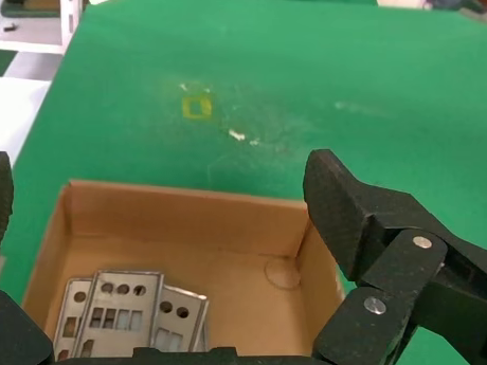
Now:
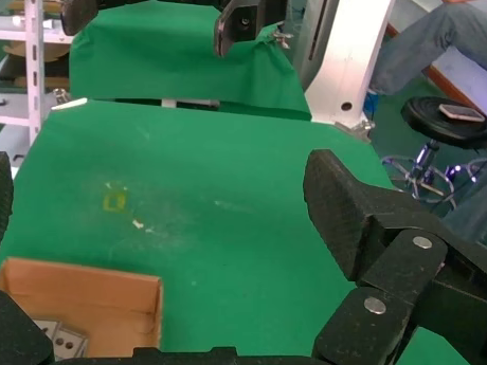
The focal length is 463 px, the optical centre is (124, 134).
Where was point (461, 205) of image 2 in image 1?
out of view
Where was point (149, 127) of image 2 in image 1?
[223, 19]
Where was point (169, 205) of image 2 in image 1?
[274, 110]
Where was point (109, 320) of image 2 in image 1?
[232, 270]
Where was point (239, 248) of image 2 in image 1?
[388, 162]
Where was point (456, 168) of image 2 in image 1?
out of view
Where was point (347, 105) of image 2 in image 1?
hidden
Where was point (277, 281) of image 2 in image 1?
[458, 207]
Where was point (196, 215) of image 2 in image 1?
[314, 121]
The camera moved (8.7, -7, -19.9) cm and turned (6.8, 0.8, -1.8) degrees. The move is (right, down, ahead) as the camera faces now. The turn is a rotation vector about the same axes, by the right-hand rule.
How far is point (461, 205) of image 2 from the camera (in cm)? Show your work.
In image 1: out of view, so can't triangulate
Depth ≈ 183.1 cm
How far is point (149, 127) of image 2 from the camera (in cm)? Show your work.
In image 1: (223, 19)
Lens distortion: small
Corrected for the turn = (223, 19) rotated by (-6.8, -0.8, 1.8) degrees = (217, 79)
Shift in x = 217 - 149 = 68 px
Pixels from centre = 217 - 124 = 93 px
Depth = (focal length · move right - pixels from centre · move ahead) / shift = (463 · 8.7 - 93 · (-19.9)) / 68 = (4028.1 - (-1850.7)) / 68 = 5878.8 / 68 = 86.5 cm
